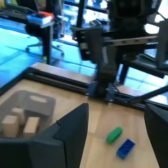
1. fingertips—the green brick seen at 114,135 distance? Roughly is fine.
Estimated at 17 inches.
